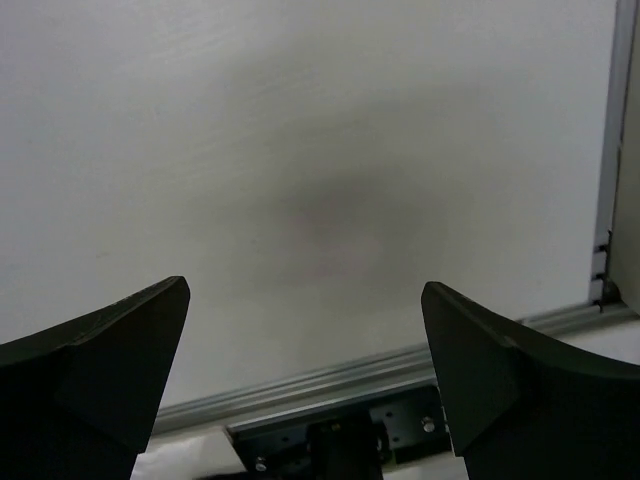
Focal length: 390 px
range to the side rail at (609, 150)	26.1 centimetres
sensor-to-point (285, 74) distance	22.3 centimetres
lens-to-point (569, 102) distance	24.3 centimetres
viewer distance to point (592, 84)	23.9 centimetres
point (311, 296) depth estimate	30.2 centimetres
closer: point (470, 324) or point (424, 447)	point (470, 324)
distance between the side rail at (609, 150) and point (424, 447)	31.4 centimetres
